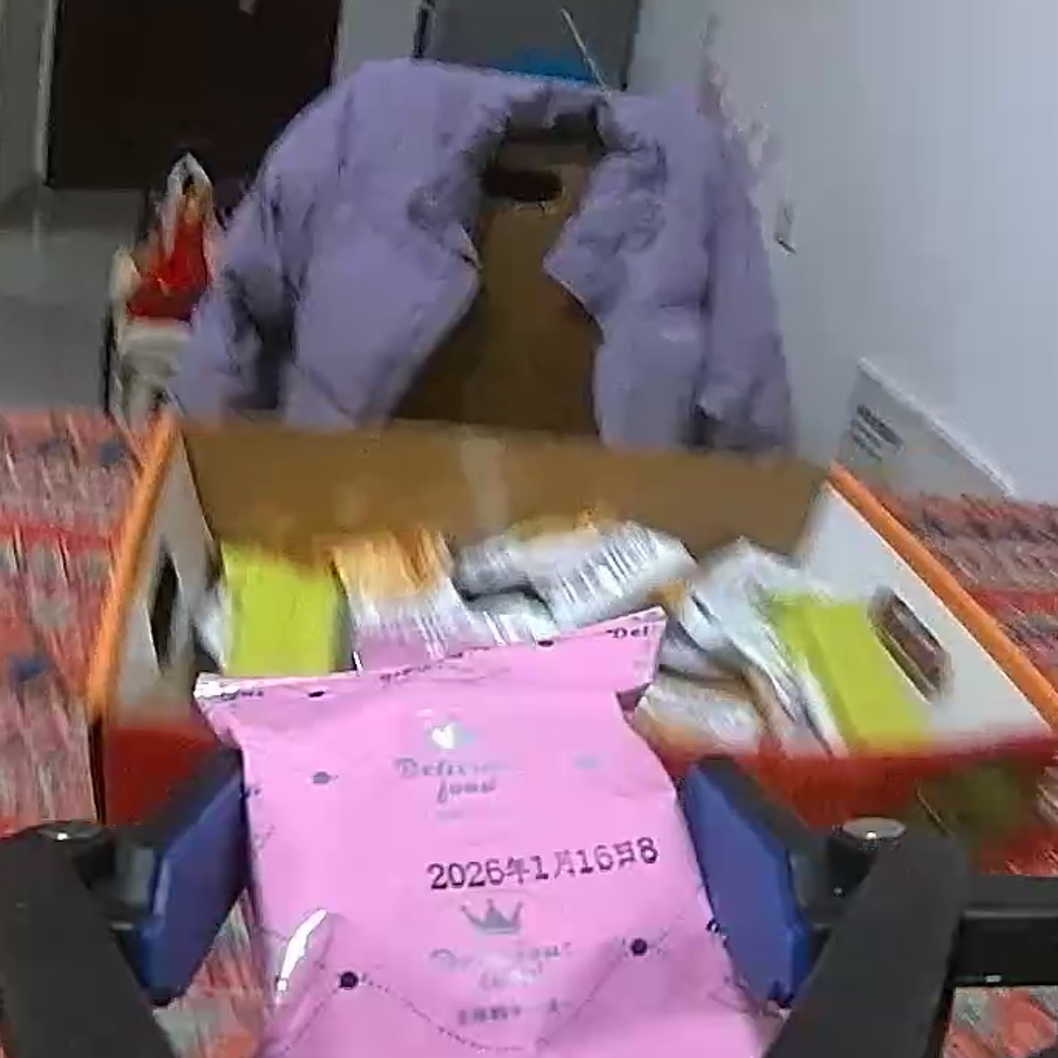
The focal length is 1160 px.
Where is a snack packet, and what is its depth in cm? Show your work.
Pixel: (482, 912)
Edge pixels: (260, 935), (692, 857)
Span in pixels = √((692 - 260)² + (935 - 857)²) = 439 px
Actual span ≈ 5.1 cm
Depth = focal length × actual span / span in pixels = 1160 × 5.1 / 439 = 13.5 cm
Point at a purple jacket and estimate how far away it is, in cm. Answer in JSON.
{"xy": [345, 257], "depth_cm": 122.9}
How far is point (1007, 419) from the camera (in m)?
1.26
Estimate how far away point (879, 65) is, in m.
1.61
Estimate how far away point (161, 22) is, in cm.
429.8
